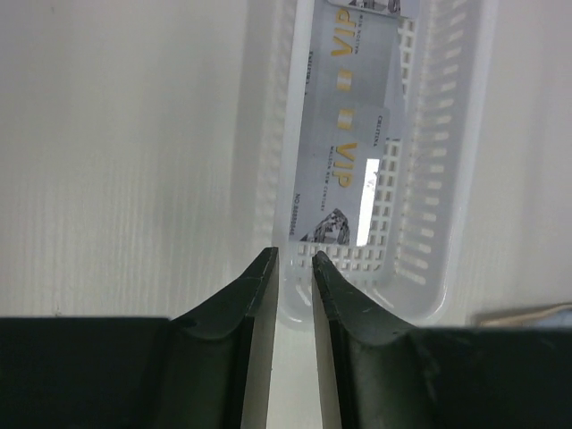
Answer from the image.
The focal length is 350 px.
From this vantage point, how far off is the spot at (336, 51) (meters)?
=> 0.201 meters
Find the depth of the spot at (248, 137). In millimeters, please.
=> 201 millimeters
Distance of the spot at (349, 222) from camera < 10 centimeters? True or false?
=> False
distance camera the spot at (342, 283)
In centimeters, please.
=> 10.5 centimeters
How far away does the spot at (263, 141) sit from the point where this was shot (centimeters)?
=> 20.3 centimeters
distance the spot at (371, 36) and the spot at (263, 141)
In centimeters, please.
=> 9.0 centimeters
